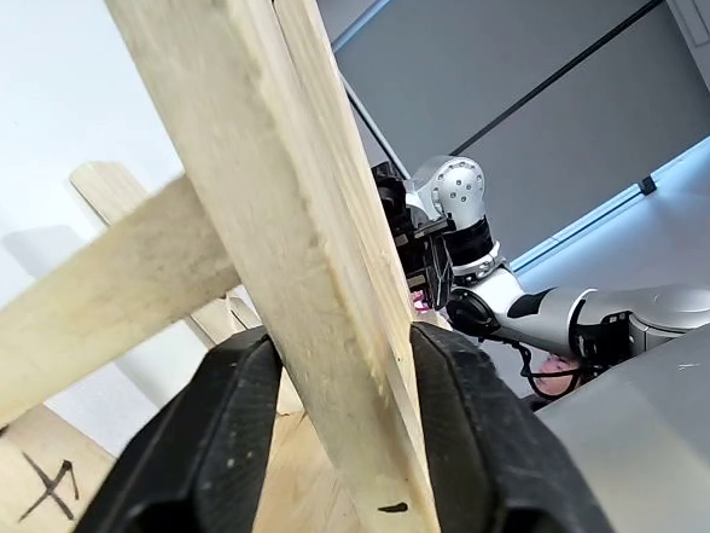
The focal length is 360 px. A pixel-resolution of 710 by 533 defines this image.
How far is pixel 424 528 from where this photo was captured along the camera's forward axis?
95mm

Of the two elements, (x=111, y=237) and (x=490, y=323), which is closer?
(x=111, y=237)

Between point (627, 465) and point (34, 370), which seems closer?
point (34, 370)

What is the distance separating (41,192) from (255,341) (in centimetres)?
22.6

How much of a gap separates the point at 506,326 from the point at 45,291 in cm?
42.6

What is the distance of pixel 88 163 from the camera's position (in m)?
0.278

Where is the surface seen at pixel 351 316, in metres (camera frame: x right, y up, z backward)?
(-0.001, -0.011, -0.077)

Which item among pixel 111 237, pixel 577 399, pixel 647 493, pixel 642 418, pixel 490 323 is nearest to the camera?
pixel 111 237

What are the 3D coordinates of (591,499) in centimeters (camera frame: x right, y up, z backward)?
(3.3, -3.2, -4.8)

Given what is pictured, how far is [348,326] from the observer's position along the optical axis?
7.8cm

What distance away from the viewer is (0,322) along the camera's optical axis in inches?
4.02

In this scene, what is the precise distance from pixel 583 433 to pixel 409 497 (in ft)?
0.467

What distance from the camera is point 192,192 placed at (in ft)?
0.265

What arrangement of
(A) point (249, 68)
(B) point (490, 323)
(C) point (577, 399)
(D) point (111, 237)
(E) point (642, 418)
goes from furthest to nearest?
(B) point (490, 323)
(C) point (577, 399)
(E) point (642, 418)
(D) point (111, 237)
(A) point (249, 68)

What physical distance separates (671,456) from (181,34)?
0.723 ft

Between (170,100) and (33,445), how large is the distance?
0.485 feet

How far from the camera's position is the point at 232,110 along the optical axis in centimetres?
6.8

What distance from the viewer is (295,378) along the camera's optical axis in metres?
0.083

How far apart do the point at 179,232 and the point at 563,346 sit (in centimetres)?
40.7

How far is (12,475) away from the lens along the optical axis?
0.409ft

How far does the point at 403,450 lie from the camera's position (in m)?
0.090

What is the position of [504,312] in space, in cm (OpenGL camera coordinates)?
(17.6, -5.5, -42.6)

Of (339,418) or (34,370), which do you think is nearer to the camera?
(339,418)
